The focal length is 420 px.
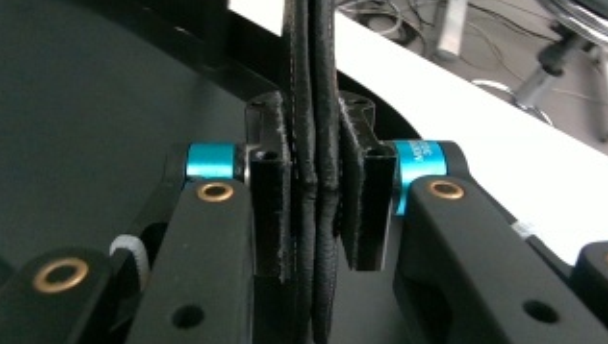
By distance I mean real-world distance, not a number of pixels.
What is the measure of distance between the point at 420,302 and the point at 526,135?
21.5 centimetres

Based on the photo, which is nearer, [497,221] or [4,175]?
[497,221]

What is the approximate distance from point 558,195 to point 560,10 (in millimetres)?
657

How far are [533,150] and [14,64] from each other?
0.920ft

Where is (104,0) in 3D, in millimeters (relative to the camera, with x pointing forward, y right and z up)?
(225, -113, 98)

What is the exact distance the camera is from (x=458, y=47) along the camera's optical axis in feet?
4.60

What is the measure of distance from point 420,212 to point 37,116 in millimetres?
174

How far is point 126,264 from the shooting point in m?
0.07

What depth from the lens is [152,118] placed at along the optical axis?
19.0 centimetres

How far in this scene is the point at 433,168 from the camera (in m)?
0.09

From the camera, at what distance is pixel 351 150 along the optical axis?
3.57 inches

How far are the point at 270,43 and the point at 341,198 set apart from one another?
128mm

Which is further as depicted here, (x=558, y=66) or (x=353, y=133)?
(x=558, y=66)

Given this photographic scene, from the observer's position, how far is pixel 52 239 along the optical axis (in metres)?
0.15

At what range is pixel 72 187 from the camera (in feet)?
0.53

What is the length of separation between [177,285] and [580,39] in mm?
931

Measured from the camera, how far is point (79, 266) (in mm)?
59

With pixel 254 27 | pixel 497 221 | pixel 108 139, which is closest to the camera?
pixel 497 221

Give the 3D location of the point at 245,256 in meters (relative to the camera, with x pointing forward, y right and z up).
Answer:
(0.062, -0.009, -0.012)

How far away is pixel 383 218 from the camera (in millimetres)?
91

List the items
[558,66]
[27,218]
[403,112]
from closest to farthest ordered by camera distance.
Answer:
[27,218], [403,112], [558,66]

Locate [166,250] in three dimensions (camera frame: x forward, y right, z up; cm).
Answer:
(6.1, -2.0, -1.2)

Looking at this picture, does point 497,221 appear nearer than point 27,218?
Yes
